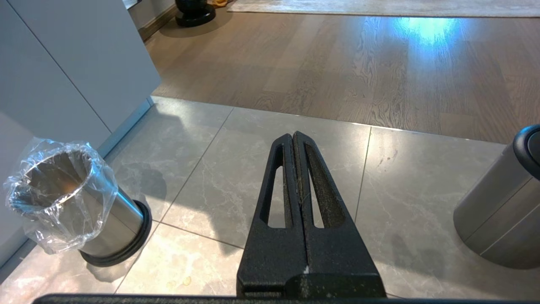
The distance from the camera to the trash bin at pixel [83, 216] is 24.9 inches.
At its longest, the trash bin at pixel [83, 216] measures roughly 15.0 inches.
